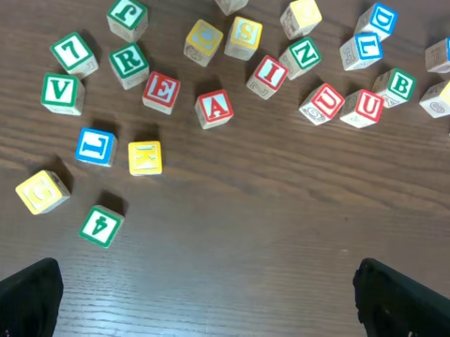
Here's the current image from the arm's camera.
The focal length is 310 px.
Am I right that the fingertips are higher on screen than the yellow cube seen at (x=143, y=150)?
No.
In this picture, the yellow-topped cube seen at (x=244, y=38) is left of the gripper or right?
It's right for the yellow-topped cube seen at (x=244, y=38).
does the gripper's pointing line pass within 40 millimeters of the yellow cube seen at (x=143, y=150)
no
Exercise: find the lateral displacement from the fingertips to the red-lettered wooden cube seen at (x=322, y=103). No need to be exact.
It comes to 13 centimeters to the right.
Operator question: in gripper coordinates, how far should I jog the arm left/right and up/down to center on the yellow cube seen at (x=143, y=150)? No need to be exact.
Shift 6 centimeters to the left and 4 centimeters down.
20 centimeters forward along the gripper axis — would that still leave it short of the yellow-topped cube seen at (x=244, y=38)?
yes
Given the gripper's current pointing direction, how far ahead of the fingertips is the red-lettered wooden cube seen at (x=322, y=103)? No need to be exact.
25 centimeters ahead.
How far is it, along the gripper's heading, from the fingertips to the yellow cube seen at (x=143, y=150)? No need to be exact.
About 20 centimeters, forward only.
